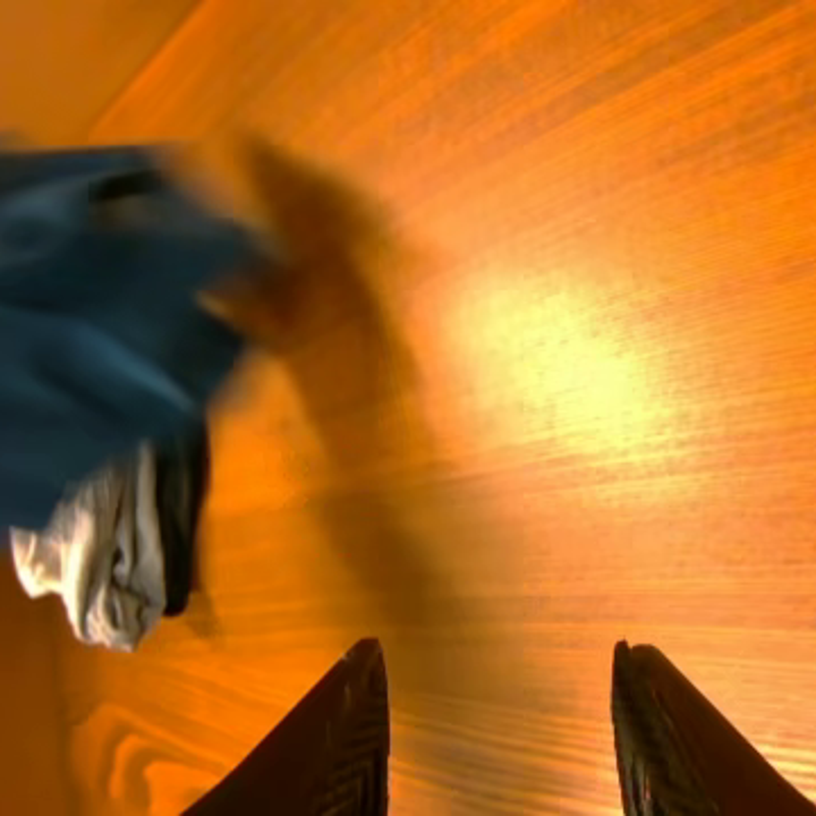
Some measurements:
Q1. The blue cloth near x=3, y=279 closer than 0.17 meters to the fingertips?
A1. No.

